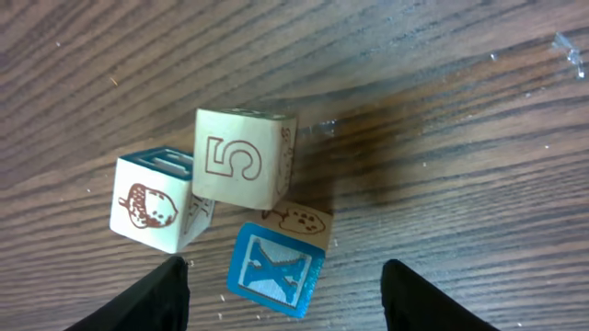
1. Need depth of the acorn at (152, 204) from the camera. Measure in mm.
About 110 millimetres.
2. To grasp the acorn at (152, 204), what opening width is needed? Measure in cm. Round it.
roughly 2 centimetres
